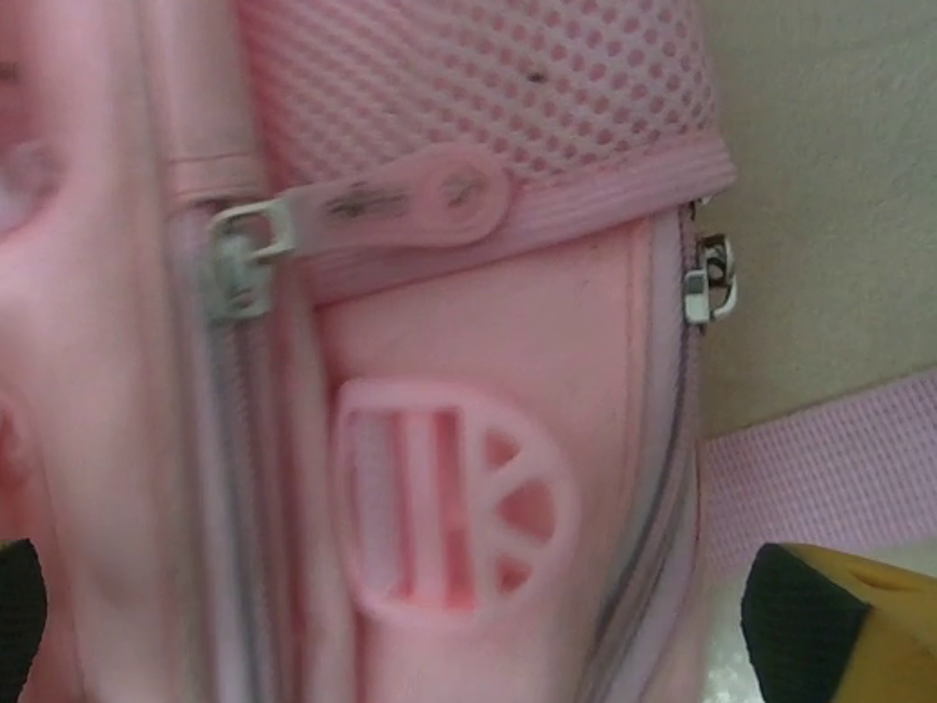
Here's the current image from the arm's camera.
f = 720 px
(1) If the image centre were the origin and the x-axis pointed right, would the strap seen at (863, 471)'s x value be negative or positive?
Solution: positive
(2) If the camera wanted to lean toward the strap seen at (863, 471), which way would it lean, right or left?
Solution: right
